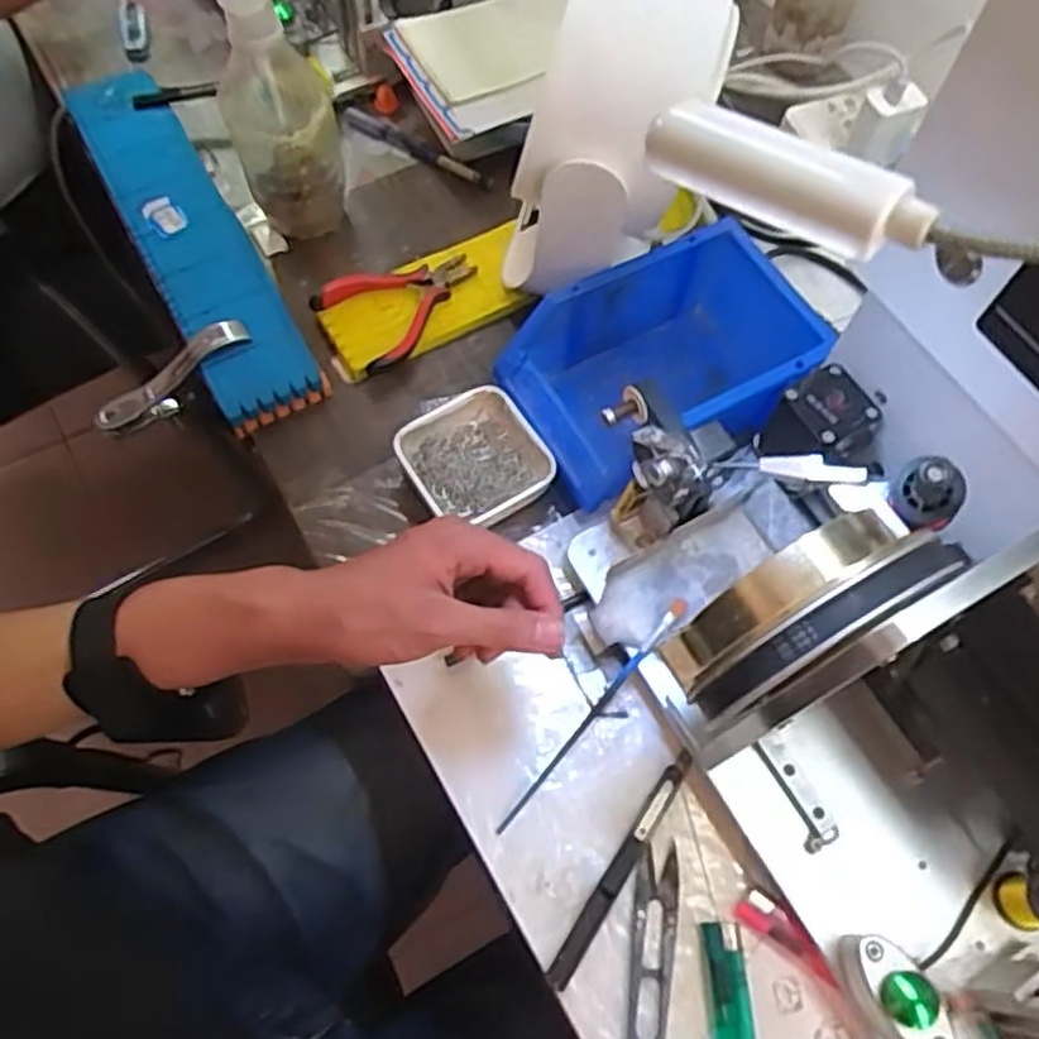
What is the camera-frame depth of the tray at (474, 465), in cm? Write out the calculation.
Edges: (419, 495), (530, 424)
Actual span parallel to the image plane ~ 8.6 cm
Apparent span = sqrt((530 - 419)**2 + (495 - 424)**2) = 132 px
Focal length ~ 840 px
Depth = focal length * actual span / apparent span = 840 * 8.6 / 132 = 54.7 cm
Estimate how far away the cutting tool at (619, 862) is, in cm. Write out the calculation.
Edges: (687, 753), (550, 987)
Actual span parallel to the image plane ~ 14.6 cm
Apparent span = sqrt((687 - 550)**2 + (987 - 753)**2) = 271 px
Depth = focal length * actual span / apparent span = 840 * 14.6 / 271 = 45.3 cm
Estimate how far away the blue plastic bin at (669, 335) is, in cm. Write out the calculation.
Edges: (529, 421), (800, 294)
Actual span parallel to the image plane ~ 20.1 cm
Apparent span = sqrt((800 - 529)**2 + (421 - 294)**2) = 299 px
Depth = focal length * actual span / apparent span = 840 * 20.1 / 299 = 56.5 cm
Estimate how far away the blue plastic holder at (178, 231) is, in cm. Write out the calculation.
Edges: (108, 78), (284, 416)
Actual span parallel to the image plane ~ 29.1 cm
Apparent span = sqrt((284 - 108)**2 + (416 - 78)**2) = 381 px
Depth = focal length * actual span / apparent span = 840 * 29.1 / 381 = 64.2 cm
